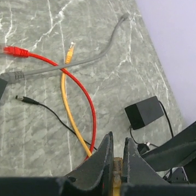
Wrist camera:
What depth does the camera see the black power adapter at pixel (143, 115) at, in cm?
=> ~49.8 centimeters
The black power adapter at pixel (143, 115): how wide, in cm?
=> ~5.7 centimeters
